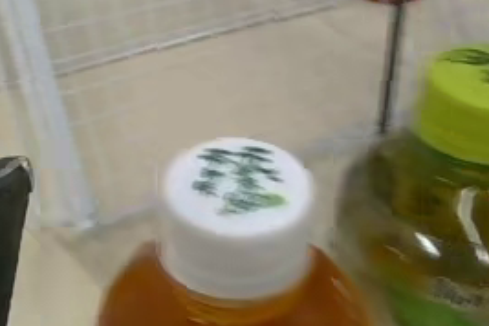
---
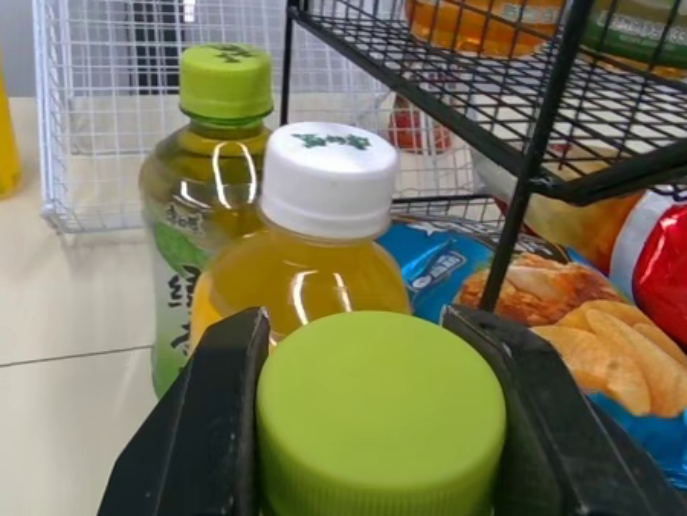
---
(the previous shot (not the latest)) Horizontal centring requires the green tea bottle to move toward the left.
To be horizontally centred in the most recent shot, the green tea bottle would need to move right.
